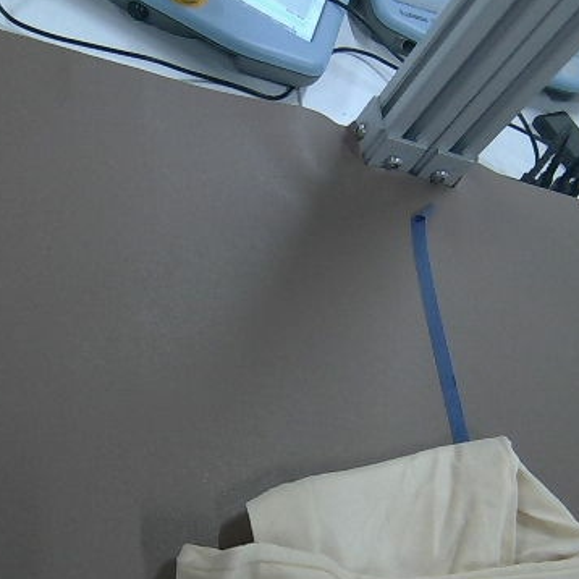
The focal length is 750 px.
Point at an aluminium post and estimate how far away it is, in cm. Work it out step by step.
Pixel: (419, 123)
Edge pixels: (441, 9), (531, 93)
Span in pixels = √((531 - 441)² + (93 - 9)²) = 123 px
True span ≈ 6.4 cm
Distance = focal length · true span / span in pixels = 750 · 6.4 / 123 = 39.0 cm
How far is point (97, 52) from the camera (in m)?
0.549
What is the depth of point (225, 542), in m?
0.293
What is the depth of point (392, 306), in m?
0.387
